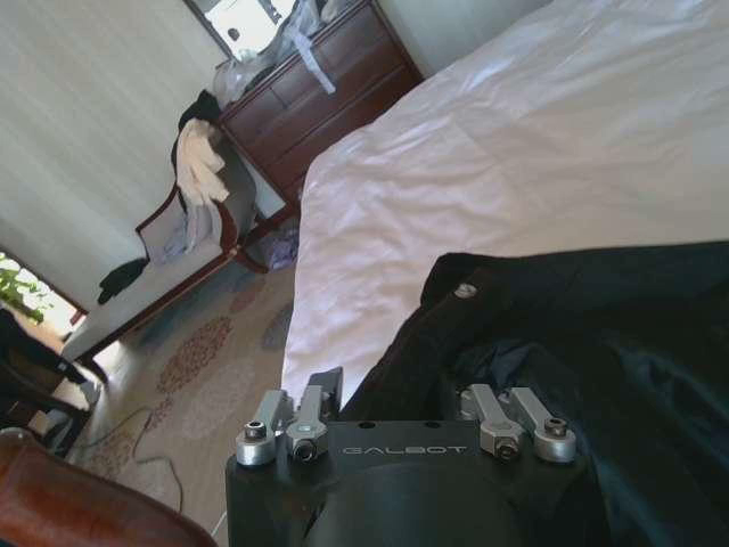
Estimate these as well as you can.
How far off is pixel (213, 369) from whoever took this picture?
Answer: 237.4 centimeters.
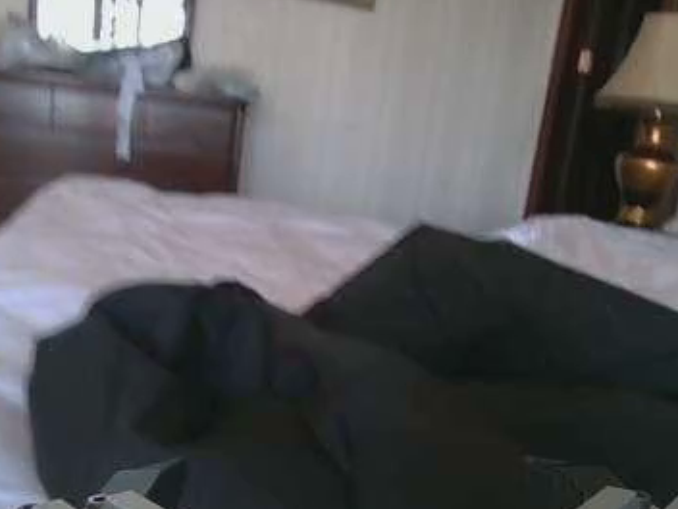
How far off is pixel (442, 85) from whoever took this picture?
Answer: 390.6 centimeters.
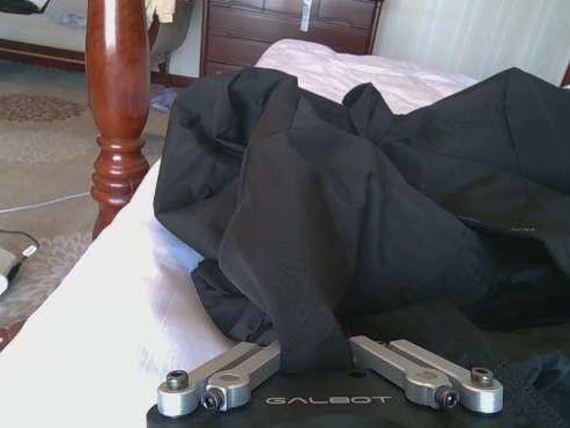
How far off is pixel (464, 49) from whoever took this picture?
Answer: 354.5 centimeters.
